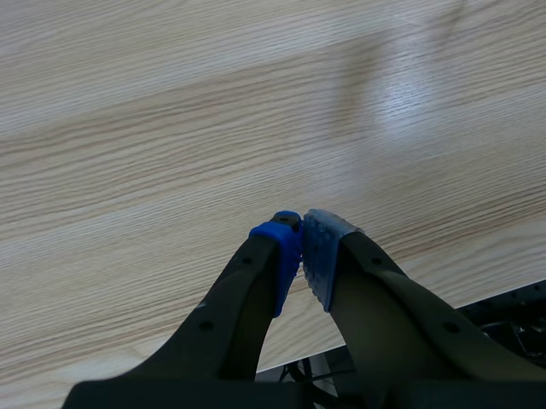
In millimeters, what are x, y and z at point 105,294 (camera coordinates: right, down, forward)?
(-107, 52, 209)

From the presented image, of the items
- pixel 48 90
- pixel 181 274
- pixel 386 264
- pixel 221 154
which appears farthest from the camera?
pixel 48 90

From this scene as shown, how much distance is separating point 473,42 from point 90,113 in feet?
0.939

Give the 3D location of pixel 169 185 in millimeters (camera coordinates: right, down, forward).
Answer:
(-72, -17, 226)

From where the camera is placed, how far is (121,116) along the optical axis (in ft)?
0.795

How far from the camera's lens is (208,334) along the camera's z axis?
0.217 feet

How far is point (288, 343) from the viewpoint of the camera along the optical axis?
0.196 meters

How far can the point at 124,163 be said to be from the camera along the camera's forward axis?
0.232 meters

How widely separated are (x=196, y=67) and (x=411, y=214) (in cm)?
18.6

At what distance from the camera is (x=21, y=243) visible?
0.220m

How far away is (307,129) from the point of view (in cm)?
23.2

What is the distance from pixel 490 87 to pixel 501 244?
0.369 ft

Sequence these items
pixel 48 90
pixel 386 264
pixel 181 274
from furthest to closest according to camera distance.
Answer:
pixel 48 90 → pixel 181 274 → pixel 386 264

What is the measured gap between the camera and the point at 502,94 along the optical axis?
0.759 ft

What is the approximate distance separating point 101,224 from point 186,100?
0.345 feet

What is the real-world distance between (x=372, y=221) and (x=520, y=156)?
0.109 meters

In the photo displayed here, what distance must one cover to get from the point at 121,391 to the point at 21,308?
0.711ft

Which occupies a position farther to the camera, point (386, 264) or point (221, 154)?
point (221, 154)

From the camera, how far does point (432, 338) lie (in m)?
0.065

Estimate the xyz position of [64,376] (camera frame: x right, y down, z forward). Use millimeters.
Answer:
(-126, 98, 197)

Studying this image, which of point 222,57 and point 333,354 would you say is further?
point 222,57

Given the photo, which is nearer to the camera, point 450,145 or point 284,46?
point 450,145

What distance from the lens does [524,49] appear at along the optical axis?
24.0 cm
